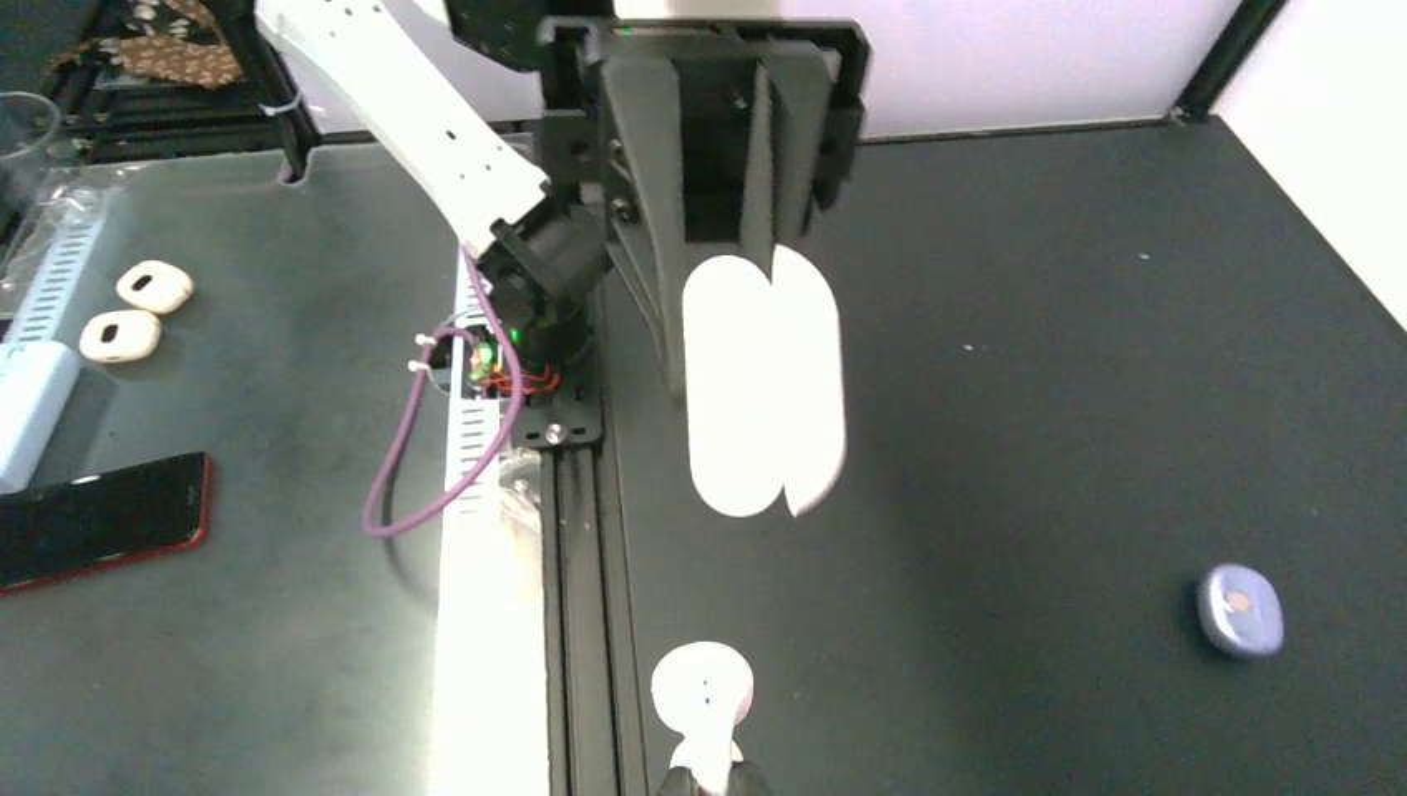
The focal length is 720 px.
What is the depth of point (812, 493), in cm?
17.5
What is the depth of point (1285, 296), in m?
0.662
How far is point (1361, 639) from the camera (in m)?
0.487
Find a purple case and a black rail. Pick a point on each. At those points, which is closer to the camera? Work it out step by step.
Purple case: at (1240, 609), depth: about 47.1 cm
Black rail: at (581, 498), depth: about 52.6 cm
Depths: 47.1 < 52.6
Closer: purple case
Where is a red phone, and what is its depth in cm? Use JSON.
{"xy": [100, 523], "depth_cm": 49.9}
